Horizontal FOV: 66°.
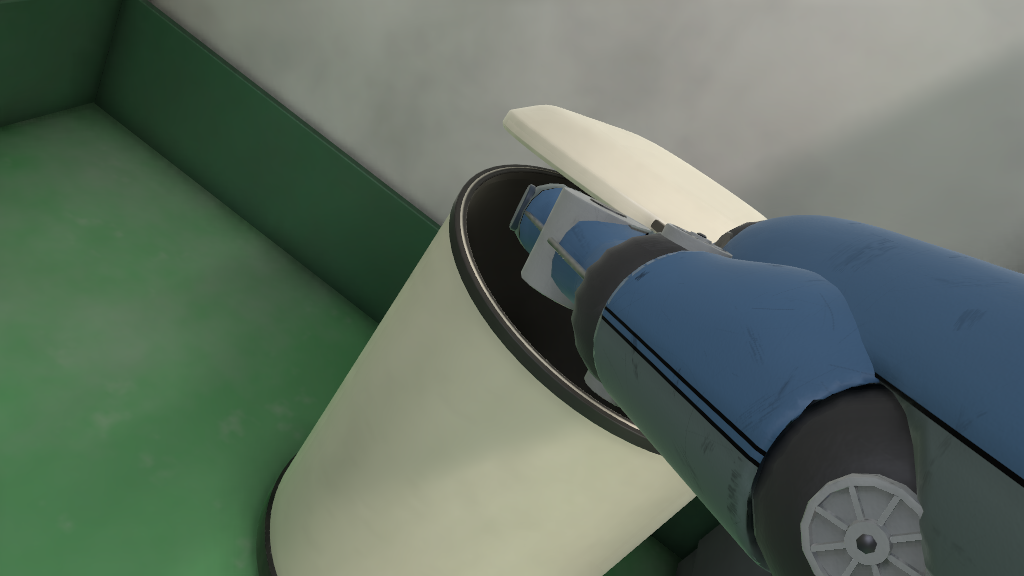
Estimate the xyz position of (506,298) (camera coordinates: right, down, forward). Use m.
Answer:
(-0.005, 0.009, 0.657)

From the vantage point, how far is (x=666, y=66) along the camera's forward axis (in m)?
0.673

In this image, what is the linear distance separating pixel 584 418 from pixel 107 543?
389 mm

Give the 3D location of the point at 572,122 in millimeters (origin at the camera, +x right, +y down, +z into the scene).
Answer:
(32, -88, 416)

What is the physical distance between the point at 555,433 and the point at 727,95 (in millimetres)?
381

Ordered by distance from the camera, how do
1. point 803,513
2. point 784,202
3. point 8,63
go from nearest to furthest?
point 803,513, point 784,202, point 8,63

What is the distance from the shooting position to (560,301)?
22.1 centimetres

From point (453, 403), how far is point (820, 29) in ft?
1.396

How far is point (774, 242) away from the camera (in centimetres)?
16.6

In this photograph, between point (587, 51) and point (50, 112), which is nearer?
point (587, 51)

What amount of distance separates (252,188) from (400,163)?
0.187m

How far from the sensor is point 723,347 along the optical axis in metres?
0.132

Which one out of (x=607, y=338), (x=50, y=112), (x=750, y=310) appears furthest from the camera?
(x=50, y=112)

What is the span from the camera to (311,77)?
79.8 cm

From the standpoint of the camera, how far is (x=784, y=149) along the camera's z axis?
66.8 centimetres

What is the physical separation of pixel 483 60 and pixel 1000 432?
683 millimetres

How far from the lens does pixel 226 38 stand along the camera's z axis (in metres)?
0.814

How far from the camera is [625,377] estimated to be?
15.4cm

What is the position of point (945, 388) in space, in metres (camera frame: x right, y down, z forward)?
(0.055, 0.013, 0.099)

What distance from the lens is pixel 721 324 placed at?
0.136 meters

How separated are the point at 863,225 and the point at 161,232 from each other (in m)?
0.790

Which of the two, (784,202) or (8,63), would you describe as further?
(8,63)

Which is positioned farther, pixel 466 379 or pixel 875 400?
pixel 466 379
